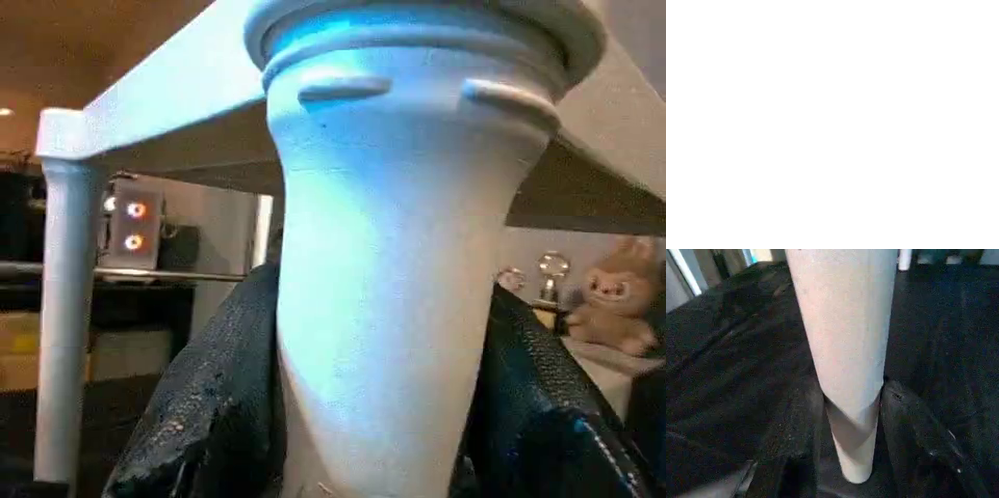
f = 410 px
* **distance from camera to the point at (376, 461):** 0.071m
